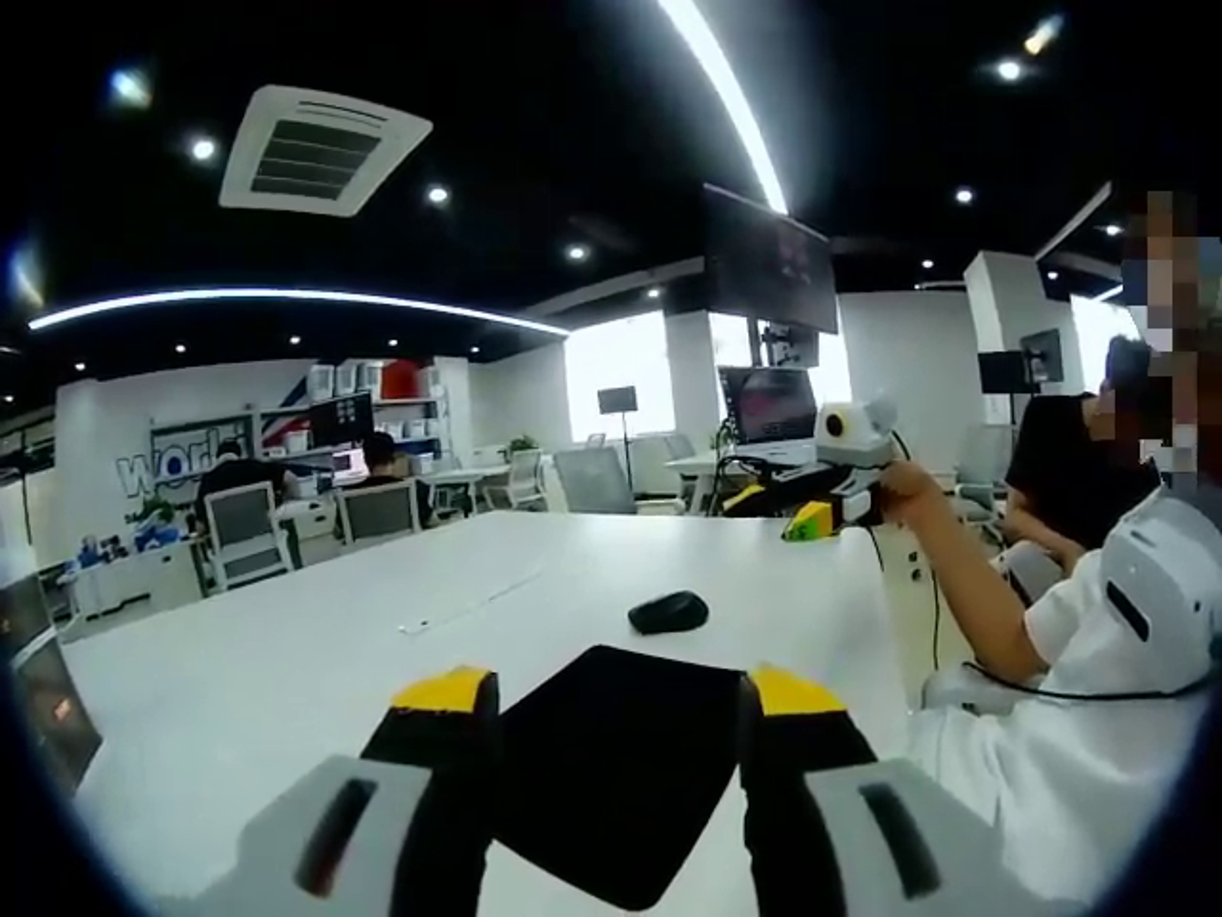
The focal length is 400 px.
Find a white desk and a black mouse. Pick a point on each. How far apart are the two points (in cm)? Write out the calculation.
White desk: pixel (306, 650), depth ≈ 39.3 cm
Black mouse: pixel (667, 612), depth ≈ 45.0 cm
Difference in the image plane ≈ 49.1 cm
Depth difference = 45.0 − 39.3 = 5.7 cm
Total distance = √(difference in the image plane² + depth difference²) = √(49.1² + 5.7²) = 49.4 cm
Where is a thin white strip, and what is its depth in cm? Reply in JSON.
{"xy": [468, 604], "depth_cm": 57.2}
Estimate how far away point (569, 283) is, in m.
4.337
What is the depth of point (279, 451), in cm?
325.7
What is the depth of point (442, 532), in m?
1.102
